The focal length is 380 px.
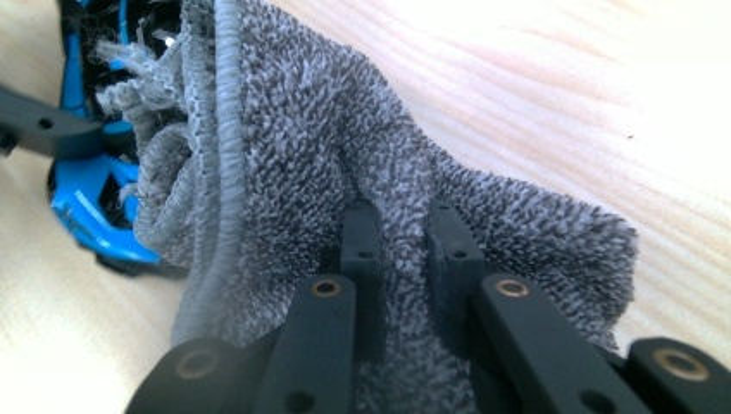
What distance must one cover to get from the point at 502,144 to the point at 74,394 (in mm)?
163

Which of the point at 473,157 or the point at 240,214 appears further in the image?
the point at 473,157

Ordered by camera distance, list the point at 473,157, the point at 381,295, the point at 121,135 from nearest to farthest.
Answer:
the point at 381,295
the point at 121,135
the point at 473,157

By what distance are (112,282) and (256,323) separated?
74 millimetres

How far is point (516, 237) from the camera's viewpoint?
8.5 centimetres

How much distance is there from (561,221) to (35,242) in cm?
17.2

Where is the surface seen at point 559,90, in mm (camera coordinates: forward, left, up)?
(142, -75, 45)

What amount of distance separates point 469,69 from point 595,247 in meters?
0.093

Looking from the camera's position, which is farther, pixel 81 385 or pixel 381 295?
pixel 81 385

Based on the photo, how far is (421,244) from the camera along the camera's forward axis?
84mm

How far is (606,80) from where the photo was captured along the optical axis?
142 mm

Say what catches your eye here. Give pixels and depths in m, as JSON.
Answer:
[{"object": "bunched grey cloth", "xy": [328, 156], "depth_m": 0.089}]

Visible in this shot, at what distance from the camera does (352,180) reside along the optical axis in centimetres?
9.3

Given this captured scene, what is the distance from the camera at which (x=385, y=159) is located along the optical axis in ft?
0.297

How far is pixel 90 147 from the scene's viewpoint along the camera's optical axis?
0.358 feet

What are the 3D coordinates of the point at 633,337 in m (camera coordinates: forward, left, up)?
(0.109, -0.080, -0.038)

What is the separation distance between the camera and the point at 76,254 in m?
0.132

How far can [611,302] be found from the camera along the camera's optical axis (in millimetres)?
83
